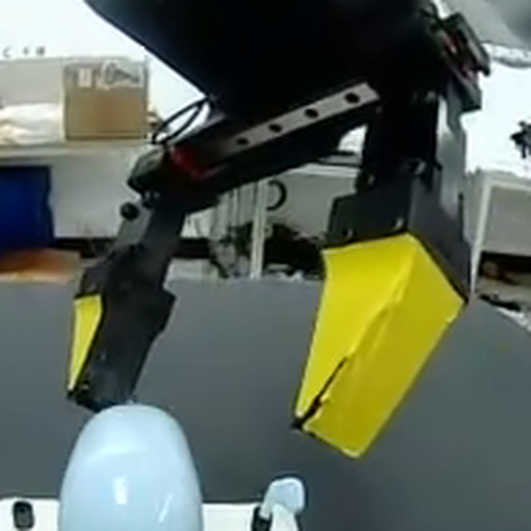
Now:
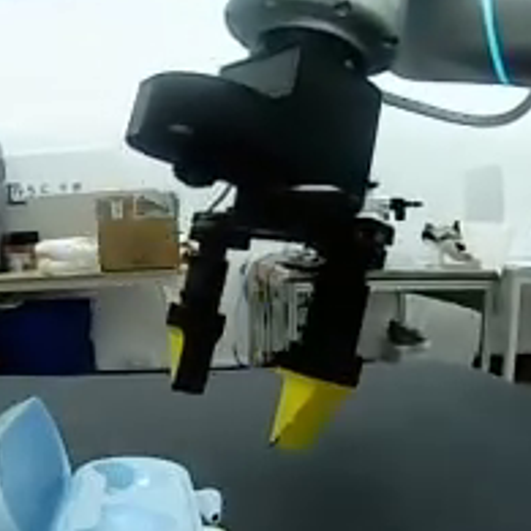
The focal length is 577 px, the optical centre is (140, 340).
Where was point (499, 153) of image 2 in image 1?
hidden
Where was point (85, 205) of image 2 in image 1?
[51, 71]
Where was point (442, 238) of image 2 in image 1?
hidden
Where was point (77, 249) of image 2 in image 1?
[41, 116]
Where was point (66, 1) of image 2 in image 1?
out of view
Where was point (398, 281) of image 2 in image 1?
hidden
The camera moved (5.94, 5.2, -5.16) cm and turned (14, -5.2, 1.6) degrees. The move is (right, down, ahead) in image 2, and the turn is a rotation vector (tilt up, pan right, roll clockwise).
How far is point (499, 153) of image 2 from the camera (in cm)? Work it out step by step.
Same point in image 1: hidden, so can't triangulate
Estimated depth ≈ 274.2 cm
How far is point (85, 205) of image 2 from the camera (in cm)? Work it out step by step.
Same point in image 1: (51, 71)
Lens distortion: too large to triangulate
Estimated depth ≈ 298.5 cm
